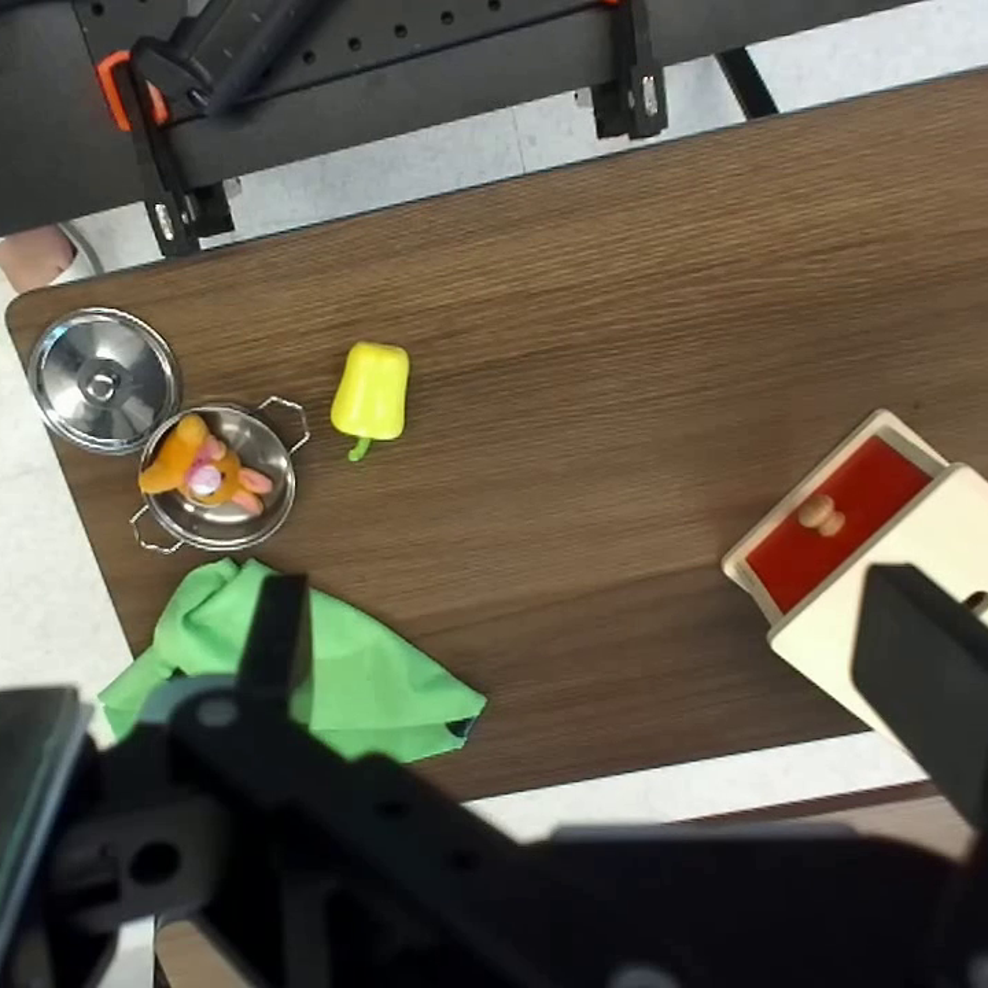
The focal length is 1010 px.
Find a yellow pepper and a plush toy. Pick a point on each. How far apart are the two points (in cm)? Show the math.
Yellow pepper: pixel (372, 382), depth ≈ 59.5 cm
Plush toy: pixel (195, 468), depth ≈ 63.3 cm
Gap in the image plane ≈ 12.4 cm
Depth gap = 63.3 - 59.5 = 3.8 cm
Straight-line distance = sqrt(gap in the image plane^2 + depth gap^2) = sqrt(12.4^2 + 3.8^2) = 13.0 cm
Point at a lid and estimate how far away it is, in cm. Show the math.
Pixel: (104, 379)
Edges: (49, 328), (154, 429)
Apparent size = sqrt((154 - 49)^2 + (429 - 328)^2) = 146 px
Actual size ≈ 9.0 cm
Depth = focal length * actual size / apparent size = 1010 * 9.0 / 146 = 62.3 cm
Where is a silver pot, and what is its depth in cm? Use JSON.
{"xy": [207, 526], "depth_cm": 68.3}
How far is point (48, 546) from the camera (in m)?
1.499
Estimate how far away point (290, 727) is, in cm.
11.1
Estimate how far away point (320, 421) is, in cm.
66.3
